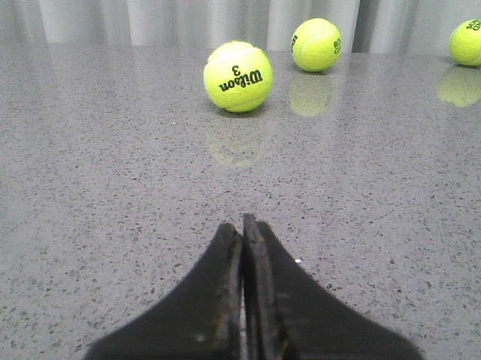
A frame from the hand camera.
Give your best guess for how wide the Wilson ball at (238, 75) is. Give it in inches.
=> 3 in.
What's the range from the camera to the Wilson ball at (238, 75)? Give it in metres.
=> 0.34 m.
